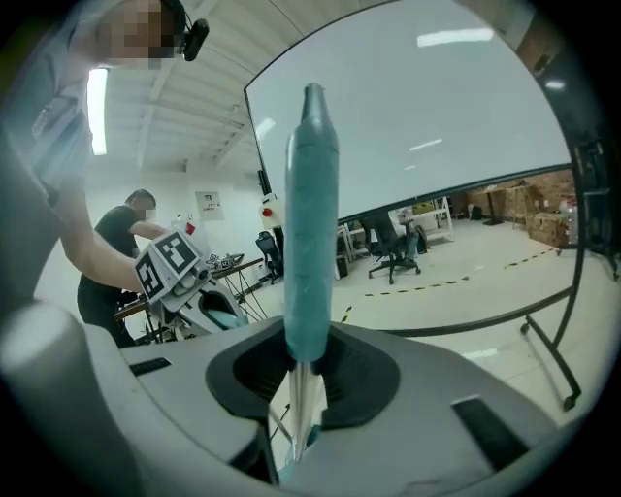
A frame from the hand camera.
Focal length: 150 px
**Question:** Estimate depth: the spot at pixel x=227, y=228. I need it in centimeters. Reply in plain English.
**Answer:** Looks like 266 cm.

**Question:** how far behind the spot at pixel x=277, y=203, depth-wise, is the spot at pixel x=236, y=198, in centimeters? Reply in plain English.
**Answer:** It's 250 cm farther away.

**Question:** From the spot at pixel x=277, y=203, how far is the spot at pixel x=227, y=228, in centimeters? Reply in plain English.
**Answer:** Looks like 265 cm.

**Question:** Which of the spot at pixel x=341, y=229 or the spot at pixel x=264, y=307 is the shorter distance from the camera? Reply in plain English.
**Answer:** The spot at pixel x=264, y=307 is closer to the camera.

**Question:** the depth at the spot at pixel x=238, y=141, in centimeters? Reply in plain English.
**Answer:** Approximately 206 cm.

